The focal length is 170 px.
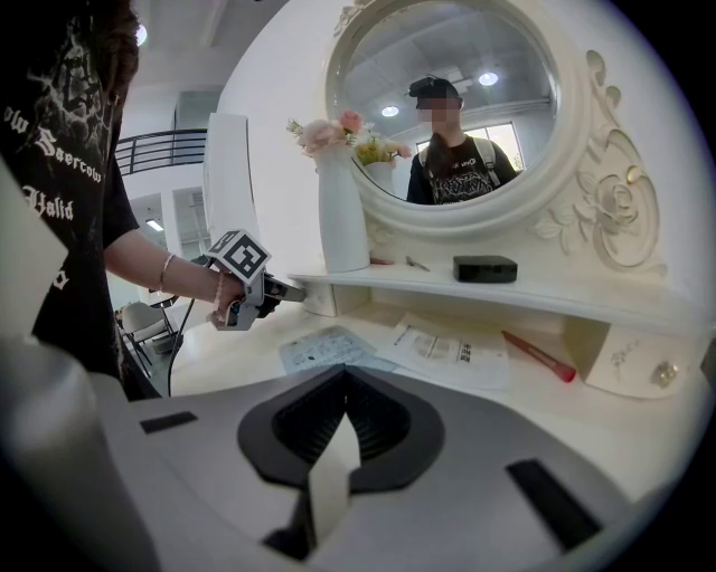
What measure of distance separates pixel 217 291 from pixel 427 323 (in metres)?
0.340

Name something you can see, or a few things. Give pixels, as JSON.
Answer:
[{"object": "red pen", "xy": [544, 355]}]

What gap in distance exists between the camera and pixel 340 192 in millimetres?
274

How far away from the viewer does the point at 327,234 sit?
29.4 cm

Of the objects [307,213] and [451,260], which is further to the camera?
[307,213]

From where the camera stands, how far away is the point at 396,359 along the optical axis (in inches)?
7.52

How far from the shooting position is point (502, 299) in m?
0.128

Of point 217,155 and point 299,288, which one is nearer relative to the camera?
point 299,288

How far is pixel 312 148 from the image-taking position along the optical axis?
0.827 feet

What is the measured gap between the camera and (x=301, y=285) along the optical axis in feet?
1.171

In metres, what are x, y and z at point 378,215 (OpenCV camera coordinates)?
(0.045, -0.134, 0.304)

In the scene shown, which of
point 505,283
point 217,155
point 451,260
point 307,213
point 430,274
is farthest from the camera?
point 217,155

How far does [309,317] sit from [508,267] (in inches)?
13.29

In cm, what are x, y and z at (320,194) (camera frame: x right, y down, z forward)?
(-6.3, -16.8, 28.7)

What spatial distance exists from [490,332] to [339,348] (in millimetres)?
217

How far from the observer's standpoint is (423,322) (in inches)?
10.02

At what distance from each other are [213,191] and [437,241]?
1094 mm

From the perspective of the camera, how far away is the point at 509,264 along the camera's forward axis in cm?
13.6
